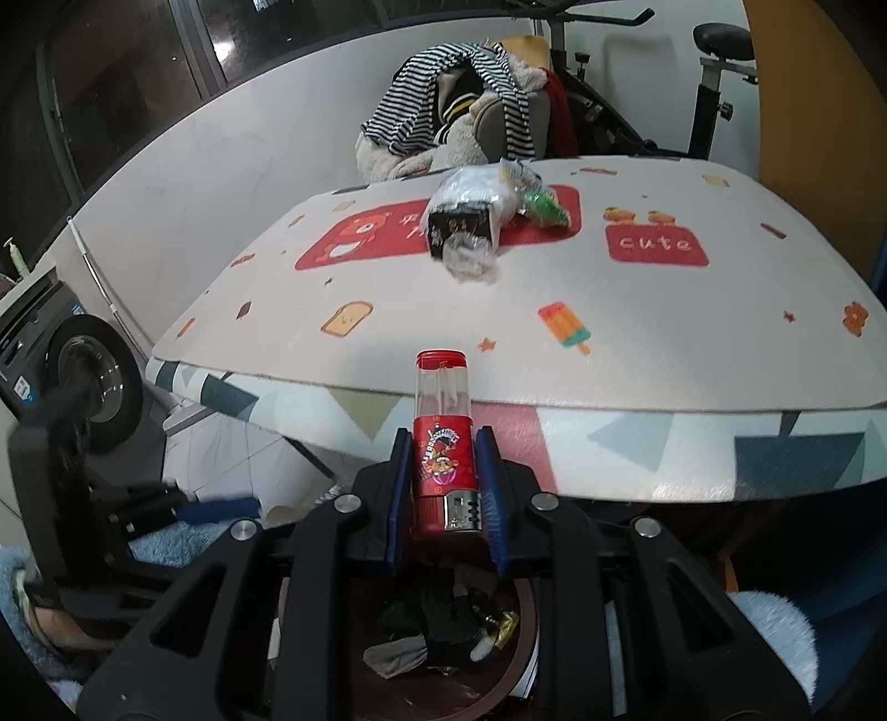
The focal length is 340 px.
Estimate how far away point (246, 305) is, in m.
0.402
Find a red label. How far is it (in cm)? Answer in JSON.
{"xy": [444, 454], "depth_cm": 11.8}
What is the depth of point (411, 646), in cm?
31.8
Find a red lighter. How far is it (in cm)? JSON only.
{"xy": [444, 481], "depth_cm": 11.1}
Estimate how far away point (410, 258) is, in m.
0.347
